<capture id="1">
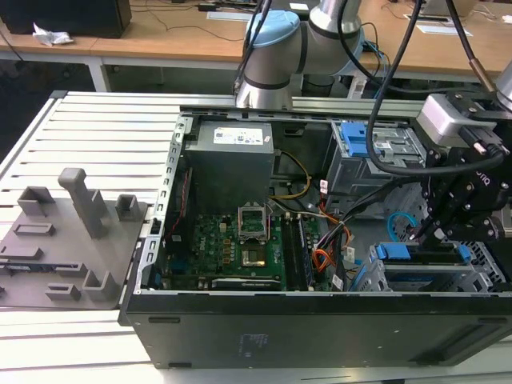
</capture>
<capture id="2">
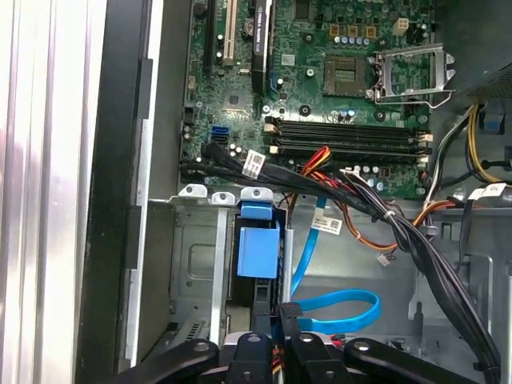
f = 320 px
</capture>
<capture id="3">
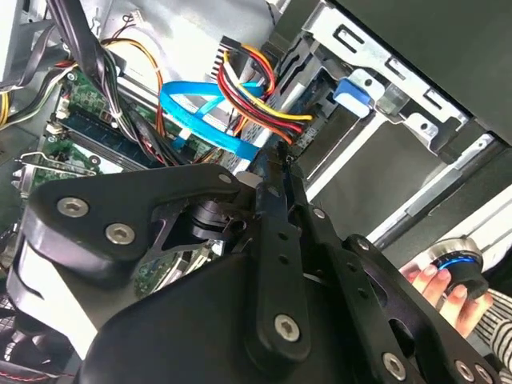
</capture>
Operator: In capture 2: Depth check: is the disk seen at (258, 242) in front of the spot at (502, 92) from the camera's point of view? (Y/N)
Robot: Y
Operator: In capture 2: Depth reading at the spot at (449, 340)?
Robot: 272 mm
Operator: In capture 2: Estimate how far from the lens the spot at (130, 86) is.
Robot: 157 mm
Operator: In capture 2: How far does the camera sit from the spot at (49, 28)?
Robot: 336 mm
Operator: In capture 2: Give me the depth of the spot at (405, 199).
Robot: 317 mm
